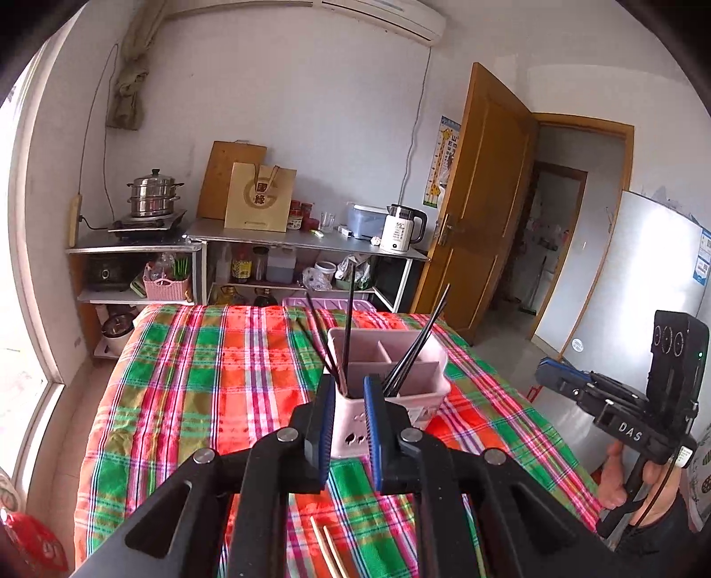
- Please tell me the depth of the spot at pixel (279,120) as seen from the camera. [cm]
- 120.9 cm
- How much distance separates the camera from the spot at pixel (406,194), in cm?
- 167.9 cm
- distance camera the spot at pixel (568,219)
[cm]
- 246.2 cm
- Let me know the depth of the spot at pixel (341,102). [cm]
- 125.2 cm
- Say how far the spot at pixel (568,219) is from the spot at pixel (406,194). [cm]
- 246.9 cm
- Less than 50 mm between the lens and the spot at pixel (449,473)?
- no
